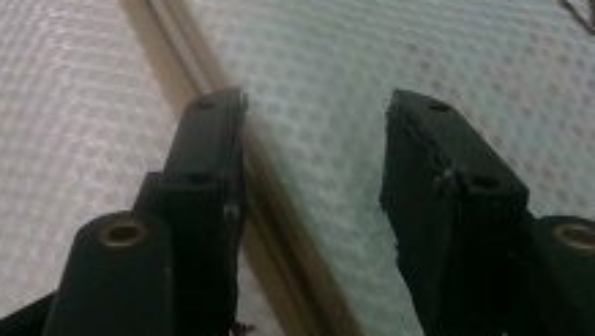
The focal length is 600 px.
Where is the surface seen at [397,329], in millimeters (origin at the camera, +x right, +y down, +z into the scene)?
(16, 26, 102)

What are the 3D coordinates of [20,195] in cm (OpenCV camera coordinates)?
(-6.0, 0.6, 12.5)

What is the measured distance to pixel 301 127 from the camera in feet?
0.420

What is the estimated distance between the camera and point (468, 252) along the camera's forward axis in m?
0.077

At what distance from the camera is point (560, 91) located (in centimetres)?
13.9

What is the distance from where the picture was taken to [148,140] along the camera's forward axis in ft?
0.425

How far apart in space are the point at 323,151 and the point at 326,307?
3.3cm

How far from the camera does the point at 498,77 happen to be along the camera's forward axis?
0.478 feet

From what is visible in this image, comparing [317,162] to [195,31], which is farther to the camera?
[195,31]

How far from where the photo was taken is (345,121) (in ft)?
0.431

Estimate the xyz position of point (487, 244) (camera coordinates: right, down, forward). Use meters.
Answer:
(0.023, 0.009, 0.076)

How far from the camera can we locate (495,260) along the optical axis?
0.253 ft

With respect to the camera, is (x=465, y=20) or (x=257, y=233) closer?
(x=257, y=233)

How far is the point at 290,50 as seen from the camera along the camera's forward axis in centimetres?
14.5

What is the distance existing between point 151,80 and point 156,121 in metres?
0.014

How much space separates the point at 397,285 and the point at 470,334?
2.5cm

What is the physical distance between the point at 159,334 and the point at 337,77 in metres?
0.097

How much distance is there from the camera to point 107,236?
69 mm

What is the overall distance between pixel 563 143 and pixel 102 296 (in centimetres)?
10.7

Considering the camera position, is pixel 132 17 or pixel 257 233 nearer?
pixel 257 233

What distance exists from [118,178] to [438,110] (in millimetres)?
67

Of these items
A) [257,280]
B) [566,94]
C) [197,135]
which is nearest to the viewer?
[197,135]

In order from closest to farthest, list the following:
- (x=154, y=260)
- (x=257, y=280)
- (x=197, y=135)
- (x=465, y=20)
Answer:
(x=154, y=260) < (x=197, y=135) < (x=257, y=280) < (x=465, y=20)
